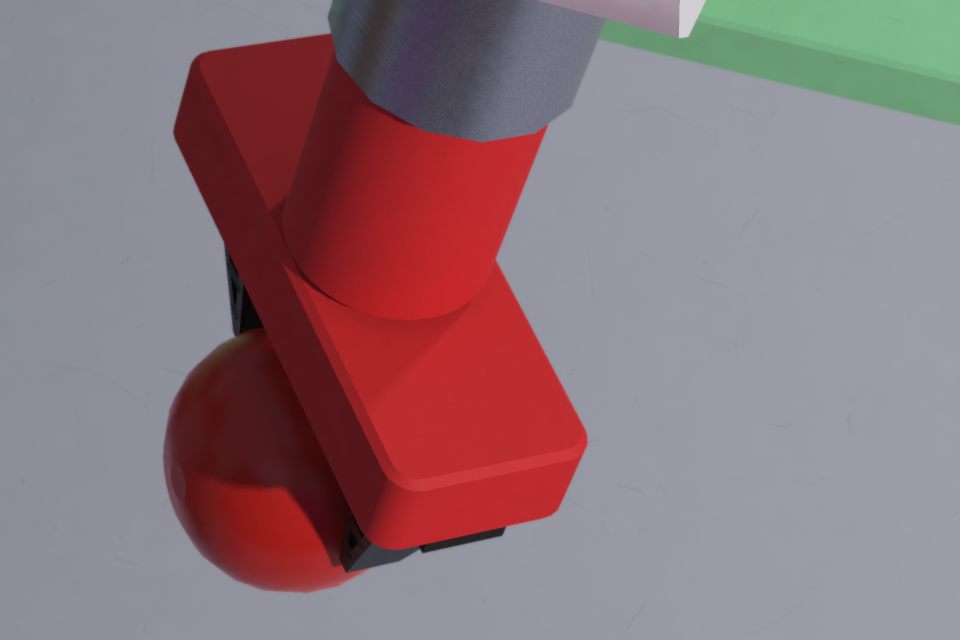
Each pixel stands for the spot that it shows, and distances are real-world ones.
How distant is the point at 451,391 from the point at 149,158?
1523mm

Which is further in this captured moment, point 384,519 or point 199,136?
point 199,136

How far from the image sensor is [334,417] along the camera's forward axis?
2.646 ft

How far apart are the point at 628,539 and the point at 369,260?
1385 mm

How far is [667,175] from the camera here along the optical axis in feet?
7.573

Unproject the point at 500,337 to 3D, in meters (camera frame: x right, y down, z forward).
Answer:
(0.005, 0.004, 0.818)

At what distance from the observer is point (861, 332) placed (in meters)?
2.249

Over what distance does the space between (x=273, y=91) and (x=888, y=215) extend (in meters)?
1.480

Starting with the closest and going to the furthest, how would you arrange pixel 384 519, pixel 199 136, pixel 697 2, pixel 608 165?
1. pixel 697 2
2. pixel 384 519
3. pixel 199 136
4. pixel 608 165

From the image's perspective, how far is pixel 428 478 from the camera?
30.96 inches

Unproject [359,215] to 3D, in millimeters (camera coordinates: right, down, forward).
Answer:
(-27, -24, 788)

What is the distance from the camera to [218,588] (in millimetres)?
2145

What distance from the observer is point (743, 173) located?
2.310 m

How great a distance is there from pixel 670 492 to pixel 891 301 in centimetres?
20.4

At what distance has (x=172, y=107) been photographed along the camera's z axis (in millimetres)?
2329

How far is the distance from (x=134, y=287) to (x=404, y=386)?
1.469 metres

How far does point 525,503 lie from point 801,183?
1516 millimetres

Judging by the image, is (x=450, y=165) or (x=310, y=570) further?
(x=310, y=570)

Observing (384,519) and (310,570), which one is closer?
(384,519)

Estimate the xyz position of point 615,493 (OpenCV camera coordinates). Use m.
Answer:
(0.085, 0.108, 2.184)

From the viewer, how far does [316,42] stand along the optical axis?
2.837ft

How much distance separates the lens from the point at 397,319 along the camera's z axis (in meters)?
0.810

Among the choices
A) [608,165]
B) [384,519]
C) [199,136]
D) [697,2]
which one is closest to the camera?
[697,2]
